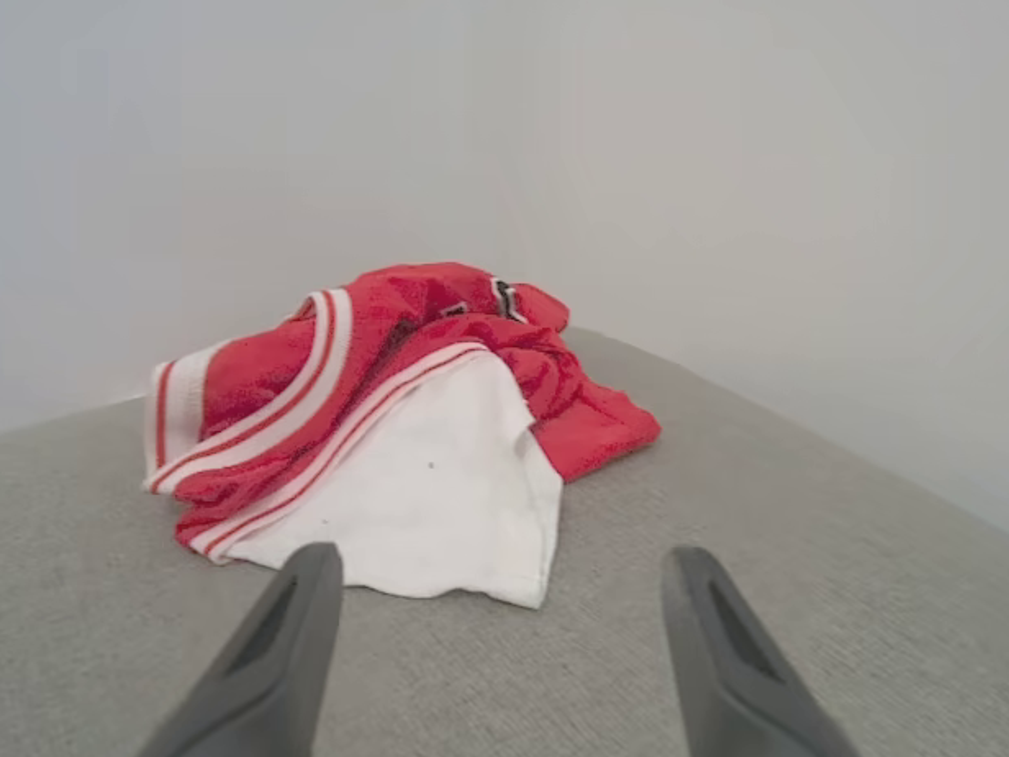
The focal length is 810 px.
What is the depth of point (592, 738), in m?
0.239
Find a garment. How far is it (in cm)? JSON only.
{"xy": [384, 426], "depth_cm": 35.1}
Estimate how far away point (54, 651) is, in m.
0.296
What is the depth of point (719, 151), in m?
0.631
